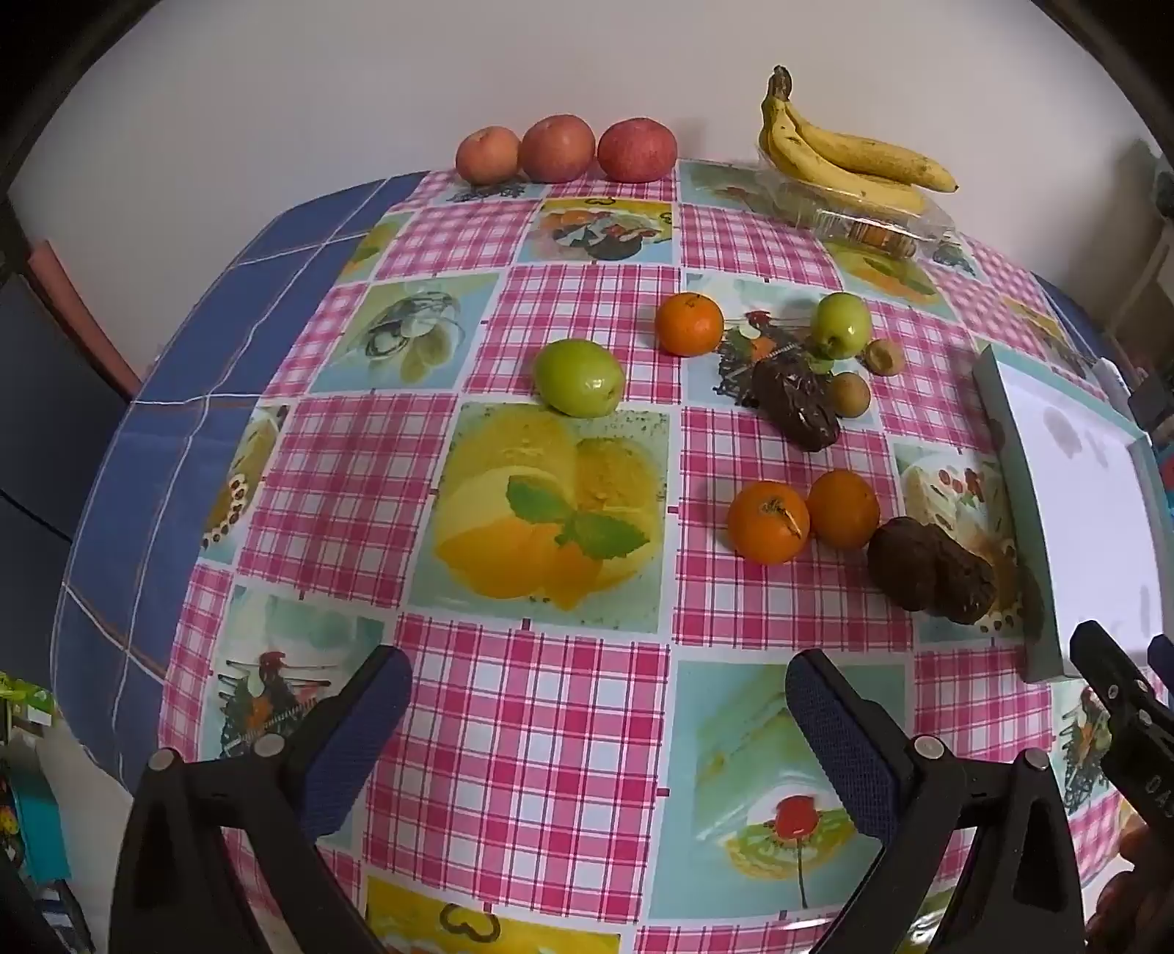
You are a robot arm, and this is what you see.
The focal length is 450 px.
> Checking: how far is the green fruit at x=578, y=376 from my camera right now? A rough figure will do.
About 8 inches.
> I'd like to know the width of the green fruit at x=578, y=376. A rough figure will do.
About 2 inches.
